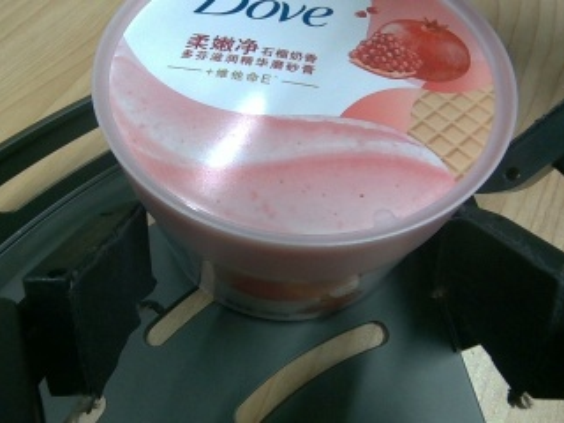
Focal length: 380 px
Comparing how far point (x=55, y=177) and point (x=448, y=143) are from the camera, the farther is point (x=55, y=177).
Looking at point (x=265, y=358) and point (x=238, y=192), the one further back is point (x=265, y=358).
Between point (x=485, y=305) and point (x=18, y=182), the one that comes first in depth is point (x=485, y=305).
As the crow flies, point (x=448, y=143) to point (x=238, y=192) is 1.5 in.
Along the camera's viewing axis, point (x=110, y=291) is 2.9 in out.
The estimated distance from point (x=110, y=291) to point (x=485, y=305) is 3.0 in.
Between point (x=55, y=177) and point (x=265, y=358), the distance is 4.3 in.
